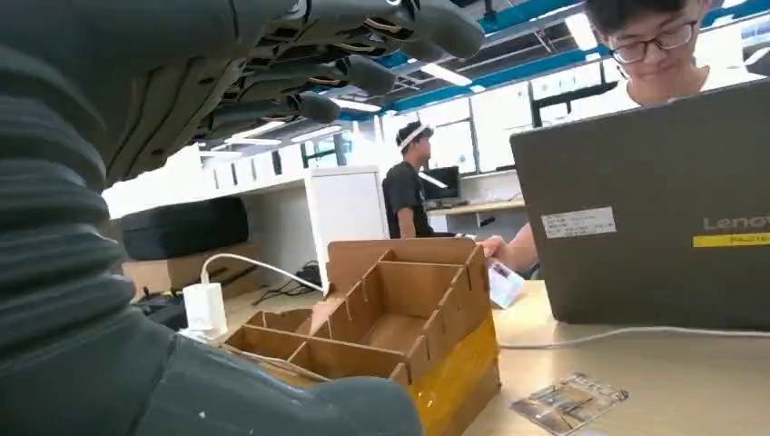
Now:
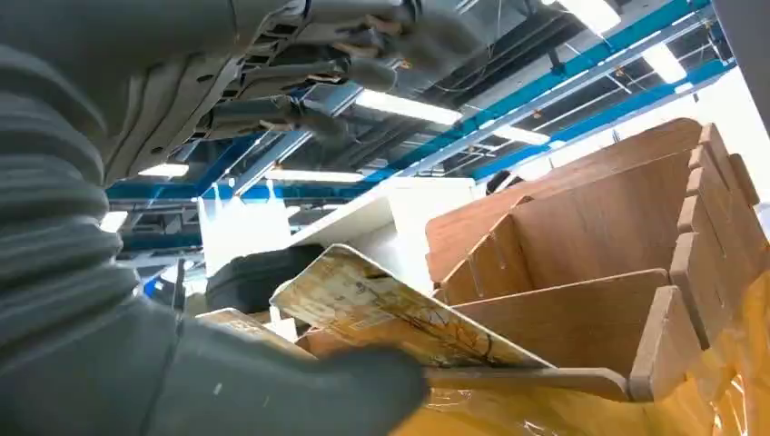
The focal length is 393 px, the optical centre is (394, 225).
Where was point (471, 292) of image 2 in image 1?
[343, 324]
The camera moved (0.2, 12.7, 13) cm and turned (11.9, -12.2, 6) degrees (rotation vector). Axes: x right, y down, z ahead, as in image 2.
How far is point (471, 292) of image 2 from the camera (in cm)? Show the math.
In image 1: (343, 324)
Lens distortion: small
With the camera's turn undone = (343, 324) rotated by (-11.9, 12.2, -6) degrees = (442, 418)
Parallax in y = 418 - 292 = 126 px
Pixels from centre = 418 - 225 = 193 px
Depth = (focal length * move down - pixels from centre * move ahead) / parallax = (393 * 12.7 - 193 * 13) / 126 = (4991.1 - 2509) / 126 = 2482.1 / 126 = 19.7 cm
